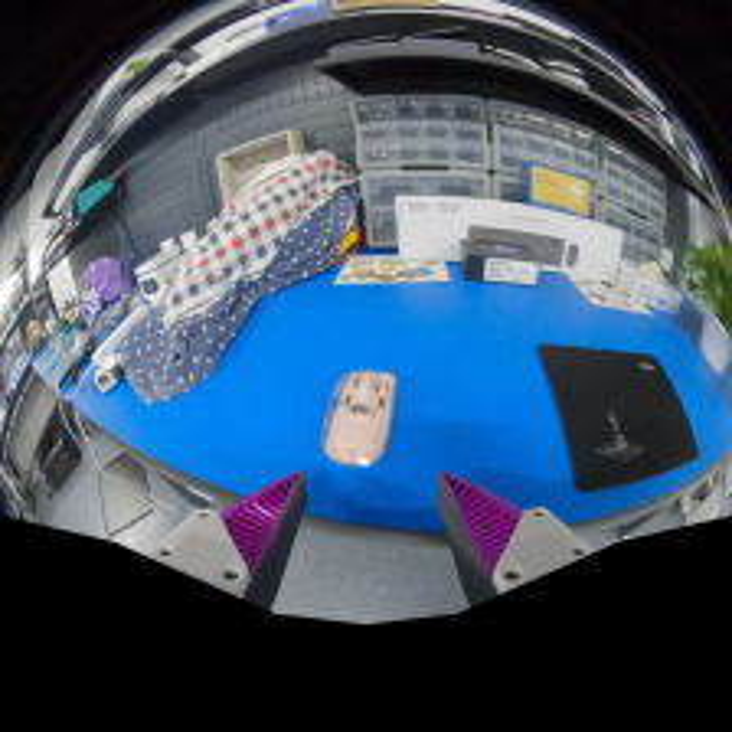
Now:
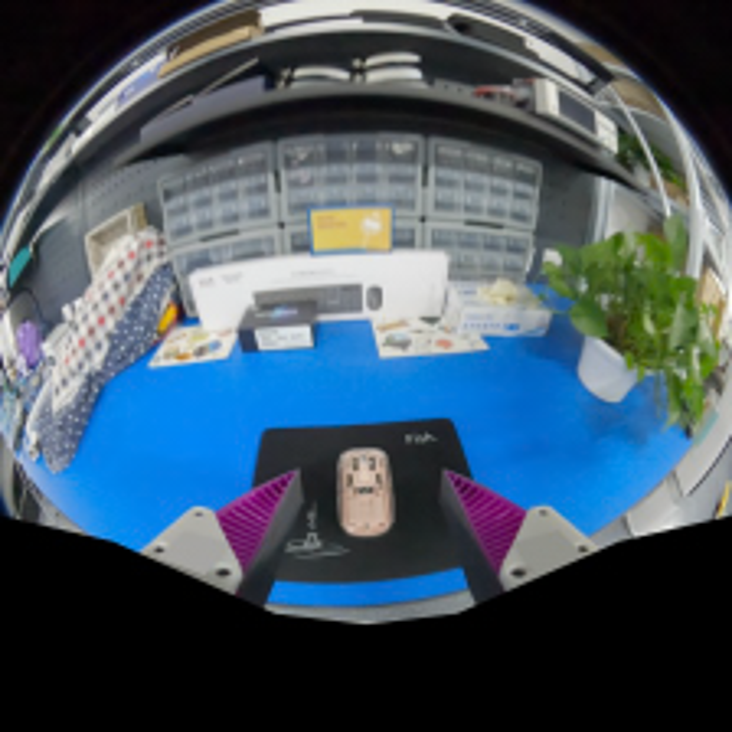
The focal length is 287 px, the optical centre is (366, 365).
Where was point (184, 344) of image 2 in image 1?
[378, 268]
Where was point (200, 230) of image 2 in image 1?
[403, 158]
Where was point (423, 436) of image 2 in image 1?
[648, 366]
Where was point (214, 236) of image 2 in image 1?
[418, 167]
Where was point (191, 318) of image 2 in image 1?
[372, 248]
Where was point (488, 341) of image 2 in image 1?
[650, 309]
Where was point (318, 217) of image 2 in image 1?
[538, 172]
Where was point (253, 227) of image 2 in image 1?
[463, 167]
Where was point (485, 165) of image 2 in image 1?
[634, 167]
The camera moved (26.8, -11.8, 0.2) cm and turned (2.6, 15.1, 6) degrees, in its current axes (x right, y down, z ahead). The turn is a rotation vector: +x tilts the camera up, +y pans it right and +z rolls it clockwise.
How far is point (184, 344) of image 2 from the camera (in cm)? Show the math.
Same point in image 1: (378, 268)
Lens distortion: too large to triangulate
Depth ~ 54.8 cm
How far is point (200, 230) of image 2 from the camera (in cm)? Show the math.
Same point in image 1: (403, 158)
Lens distortion: too large to triangulate
Depth ~ 50.3 cm
